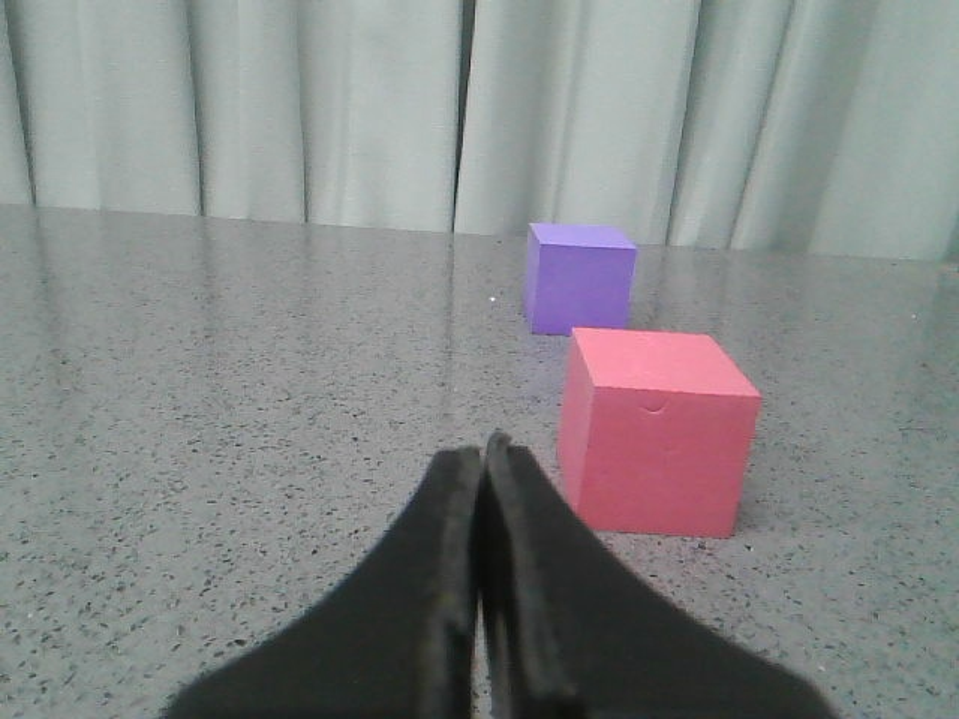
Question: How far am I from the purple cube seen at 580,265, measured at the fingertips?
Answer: 14.1 in

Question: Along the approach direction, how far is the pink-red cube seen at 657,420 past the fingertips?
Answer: 5.5 in

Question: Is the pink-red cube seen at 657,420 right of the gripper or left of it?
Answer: right

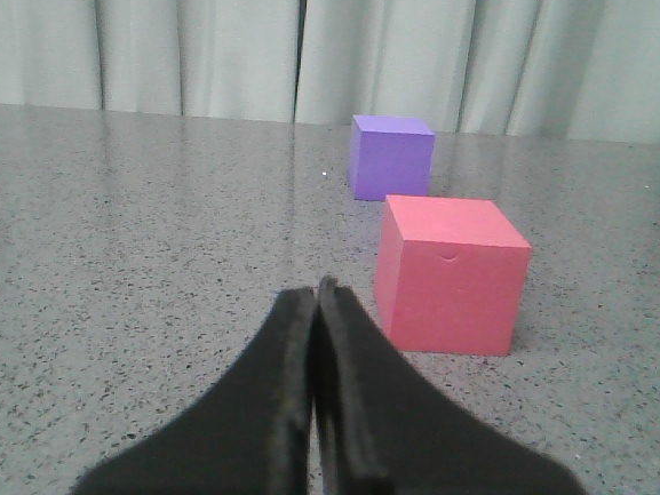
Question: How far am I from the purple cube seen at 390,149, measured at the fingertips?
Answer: 14.0 in

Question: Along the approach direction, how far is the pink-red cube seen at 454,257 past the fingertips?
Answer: 5.4 in

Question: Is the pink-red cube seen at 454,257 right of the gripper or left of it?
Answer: right

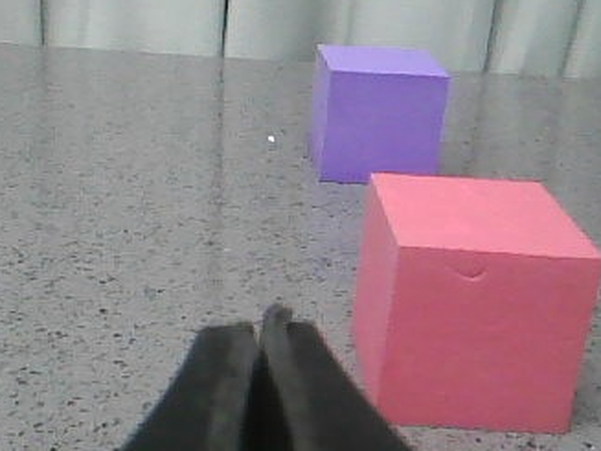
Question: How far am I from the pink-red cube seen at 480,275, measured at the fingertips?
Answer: 6.3 in

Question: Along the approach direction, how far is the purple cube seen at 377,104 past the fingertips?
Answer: 13.6 in

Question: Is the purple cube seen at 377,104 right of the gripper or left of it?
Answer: right

